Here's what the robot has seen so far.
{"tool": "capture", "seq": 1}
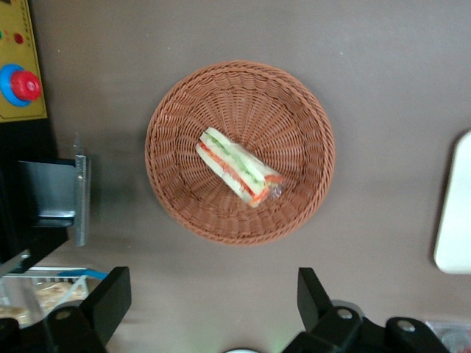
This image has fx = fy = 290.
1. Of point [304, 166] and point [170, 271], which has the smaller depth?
point [304, 166]
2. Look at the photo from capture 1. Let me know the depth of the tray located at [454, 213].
~49.4 centimeters
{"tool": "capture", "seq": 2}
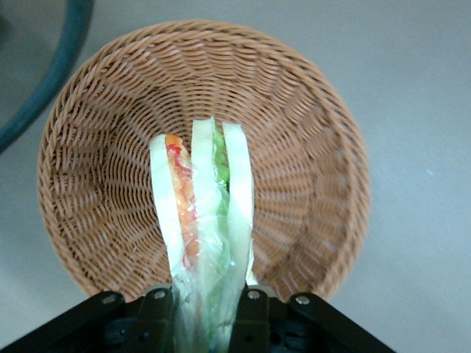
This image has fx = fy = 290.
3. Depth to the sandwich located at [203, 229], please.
~13.2 centimeters
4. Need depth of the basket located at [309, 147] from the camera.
~26.6 centimeters
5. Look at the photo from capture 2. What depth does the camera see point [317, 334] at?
~10.1 centimeters
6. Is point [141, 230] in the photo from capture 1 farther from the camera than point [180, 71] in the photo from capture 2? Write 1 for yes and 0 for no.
1
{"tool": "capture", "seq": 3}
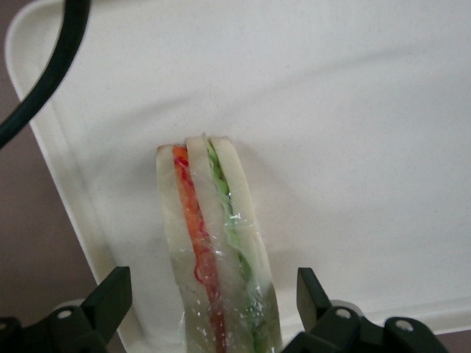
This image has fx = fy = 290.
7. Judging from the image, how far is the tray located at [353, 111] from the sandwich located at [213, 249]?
~11.7 centimeters
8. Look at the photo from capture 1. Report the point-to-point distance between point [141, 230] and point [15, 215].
~20.3 centimeters
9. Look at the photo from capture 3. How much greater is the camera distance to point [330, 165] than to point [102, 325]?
~6.5 centimeters
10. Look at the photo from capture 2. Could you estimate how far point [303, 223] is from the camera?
~28.1 centimeters
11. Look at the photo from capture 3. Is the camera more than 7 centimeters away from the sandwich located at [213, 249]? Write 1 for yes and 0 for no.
1
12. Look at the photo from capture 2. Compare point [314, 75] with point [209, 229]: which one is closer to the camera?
point [209, 229]
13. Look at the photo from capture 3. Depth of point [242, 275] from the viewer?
~13.6 centimeters
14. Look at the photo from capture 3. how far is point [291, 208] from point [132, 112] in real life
~11.8 centimeters
